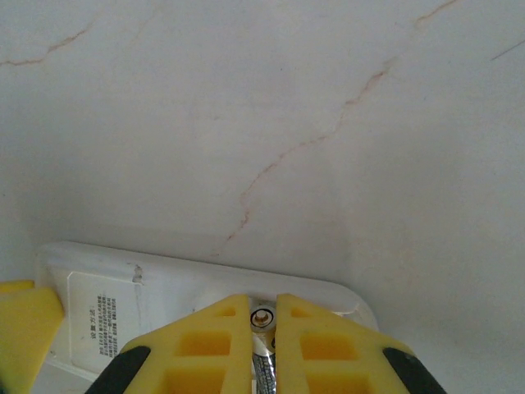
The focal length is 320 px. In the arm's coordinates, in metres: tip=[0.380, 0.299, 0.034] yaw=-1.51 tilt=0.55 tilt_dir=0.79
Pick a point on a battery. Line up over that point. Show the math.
Battery: pixel (262, 318)
Going straight down, the gripper lands at: (285, 291)
Gap right in the image: about 0.000 m
Gap up in the image: about 0.000 m
Image right, in the arm's axes = (cos(yaw), sin(yaw)) = (cos(-1.51), sin(-1.51)) = (0.061, -0.998)
Image up, in the arm's axes = (-sin(yaw), cos(yaw)) = (0.998, 0.061)
Move = gap right * image right + gap up * image up = 0.000 * (0.061, -0.998) + 0.000 * (0.998, 0.061) = (0.000, 0.000) m
Target = tip + move = (0.380, 0.299) + (0.000, 0.000) = (0.380, 0.299) m
Length of the move = sqrt(0.000^2 + 0.000^2) = 0.000 m
Lined up before the move (within 0.02 m)? 0.000 < 0.02, so yes
